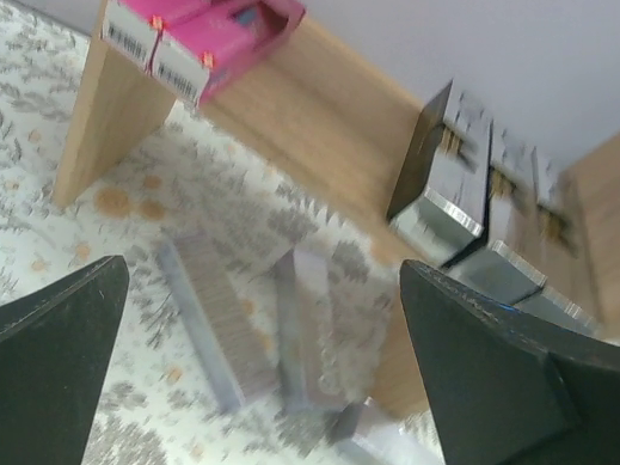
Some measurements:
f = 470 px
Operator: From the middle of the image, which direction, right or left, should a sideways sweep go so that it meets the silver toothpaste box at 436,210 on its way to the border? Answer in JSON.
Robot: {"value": "right"}
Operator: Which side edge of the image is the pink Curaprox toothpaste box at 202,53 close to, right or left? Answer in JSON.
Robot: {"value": "left"}
